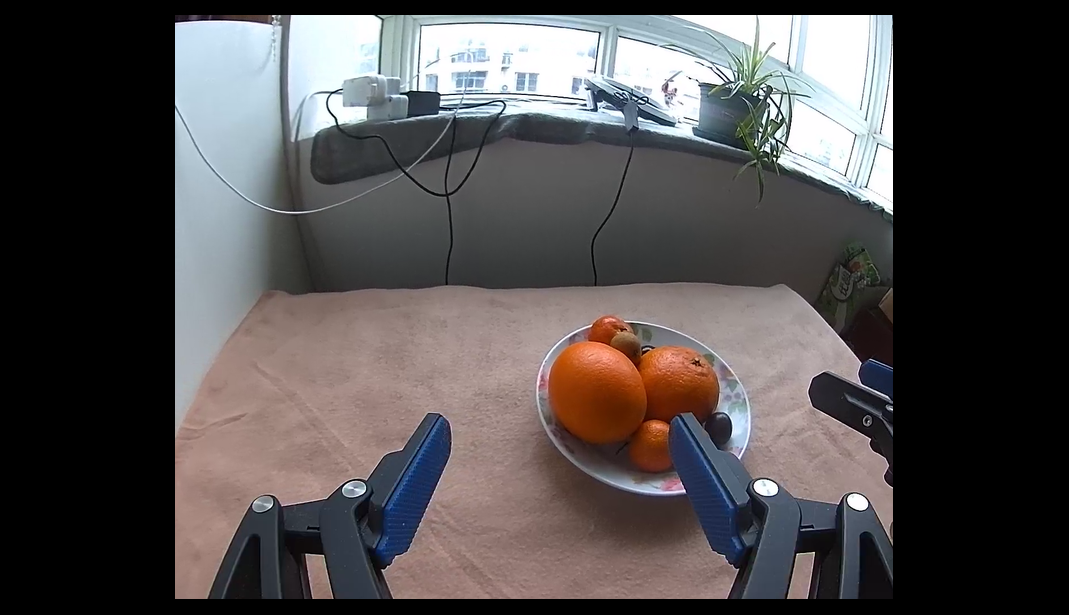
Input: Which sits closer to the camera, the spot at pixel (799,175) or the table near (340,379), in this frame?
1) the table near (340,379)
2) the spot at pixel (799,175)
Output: 1
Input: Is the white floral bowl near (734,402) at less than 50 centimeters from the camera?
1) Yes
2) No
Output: 1
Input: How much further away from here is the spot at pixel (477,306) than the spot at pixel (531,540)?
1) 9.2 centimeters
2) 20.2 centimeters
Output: 2
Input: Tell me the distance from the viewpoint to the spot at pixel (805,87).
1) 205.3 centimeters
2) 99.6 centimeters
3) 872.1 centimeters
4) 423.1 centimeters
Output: 2
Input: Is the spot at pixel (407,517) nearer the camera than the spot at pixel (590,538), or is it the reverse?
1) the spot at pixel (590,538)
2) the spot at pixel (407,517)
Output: 2
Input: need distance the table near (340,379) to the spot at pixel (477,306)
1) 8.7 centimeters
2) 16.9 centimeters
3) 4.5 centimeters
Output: 2
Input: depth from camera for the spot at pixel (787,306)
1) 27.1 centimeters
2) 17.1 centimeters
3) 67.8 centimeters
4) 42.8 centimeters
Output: 4
